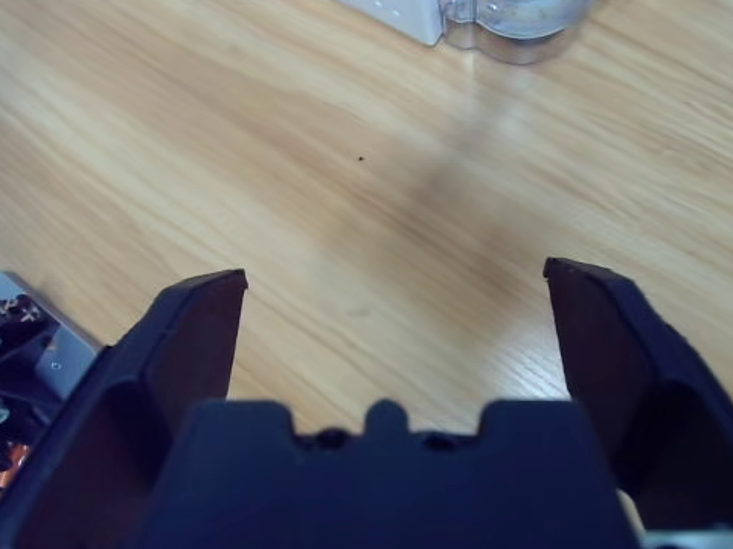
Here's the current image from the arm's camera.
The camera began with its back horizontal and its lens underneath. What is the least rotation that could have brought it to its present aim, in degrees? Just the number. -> 15
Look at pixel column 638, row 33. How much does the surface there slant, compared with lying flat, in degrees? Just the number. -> 0
